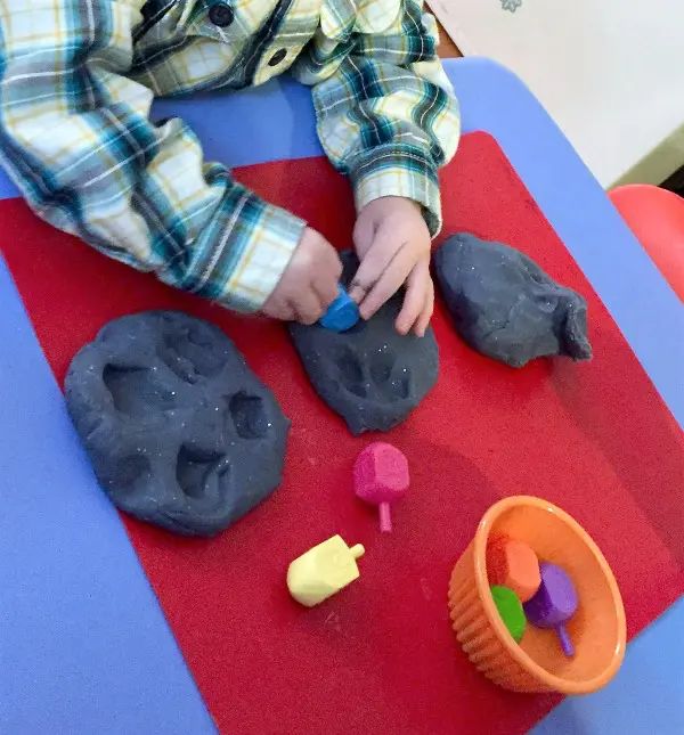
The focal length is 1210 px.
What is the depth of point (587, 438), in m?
0.802
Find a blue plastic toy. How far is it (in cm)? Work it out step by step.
Pixel: (341, 312)
Edge pixels: (332, 329), (348, 294)
Span in the image = √((348 − 332)² + (329 − 294)²) = 38 px
Actual span ≈ 2.3 cm
Depth = focal length × actual span / span in the image = 1210 × 2.3 / 38 = 73.2 cm
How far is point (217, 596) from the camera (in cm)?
64.1
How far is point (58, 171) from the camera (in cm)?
64.8
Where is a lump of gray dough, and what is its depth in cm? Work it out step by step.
Pixel: (177, 423)
Edge pixels: (102, 329), (250, 509)
Span in the image = √((250 − 102)² + (509 − 329)²) = 233 px
Actual span ≈ 12.7 cm
Depth = focal length × actual span / span in the image = 1210 × 12.7 / 233 = 66.0 cm
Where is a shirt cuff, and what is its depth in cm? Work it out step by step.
Pixel: (251, 254)
Edge pixels: (224, 305), (276, 206)
Span in the image = √((276 − 224)² + (305 − 206)²) = 112 px
Actual span ≈ 6.5 cm
Depth = focal length × actual span / span in the image = 1210 × 6.5 / 112 = 70.2 cm
